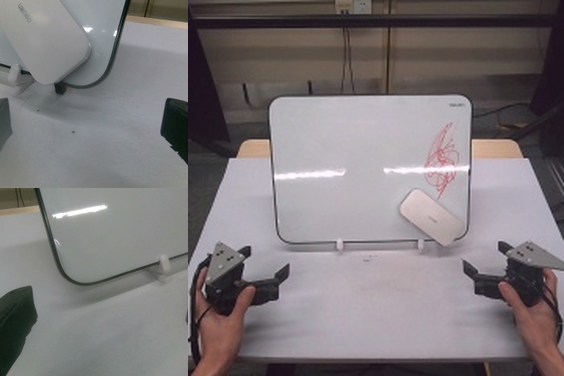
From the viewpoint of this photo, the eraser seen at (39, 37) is 6.0 inches away.
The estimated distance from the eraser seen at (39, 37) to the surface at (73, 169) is 4.7 inches.
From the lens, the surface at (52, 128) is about 6.3 inches away.
